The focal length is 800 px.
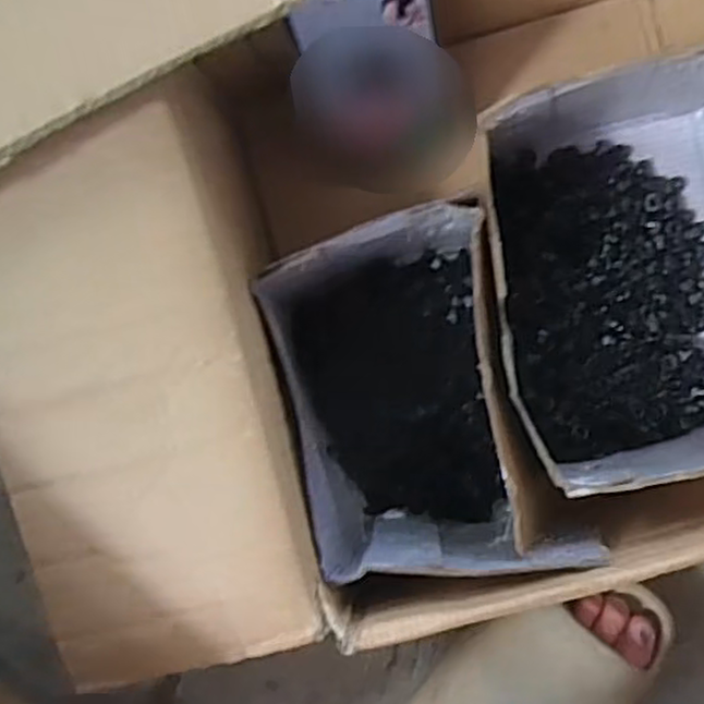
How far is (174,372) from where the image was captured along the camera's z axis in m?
0.394

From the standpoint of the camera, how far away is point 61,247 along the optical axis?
39.0cm

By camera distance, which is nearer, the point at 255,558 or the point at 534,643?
the point at 255,558

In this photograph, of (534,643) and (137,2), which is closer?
(137,2)

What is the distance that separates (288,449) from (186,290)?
0.093 meters

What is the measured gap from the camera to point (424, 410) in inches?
19.31

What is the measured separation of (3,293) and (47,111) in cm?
9.1

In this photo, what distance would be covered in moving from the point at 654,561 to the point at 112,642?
27.6 cm

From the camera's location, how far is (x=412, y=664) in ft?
1.751

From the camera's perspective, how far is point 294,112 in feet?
1.581

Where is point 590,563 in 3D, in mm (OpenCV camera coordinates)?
(124, 111, 396)

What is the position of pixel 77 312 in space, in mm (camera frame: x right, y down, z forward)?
(-128, -17, 395)

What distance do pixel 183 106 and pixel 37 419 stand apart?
169 mm

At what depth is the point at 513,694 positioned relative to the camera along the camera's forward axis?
44.2 centimetres

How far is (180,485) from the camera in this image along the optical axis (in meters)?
0.400

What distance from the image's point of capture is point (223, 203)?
414 millimetres

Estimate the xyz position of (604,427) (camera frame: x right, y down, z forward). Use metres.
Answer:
(0.152, 0.047, 0.462)

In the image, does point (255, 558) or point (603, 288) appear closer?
point (255, 558)

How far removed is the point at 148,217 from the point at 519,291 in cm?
20.8

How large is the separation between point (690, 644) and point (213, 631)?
328 mm

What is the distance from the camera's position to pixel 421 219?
0.423 meters
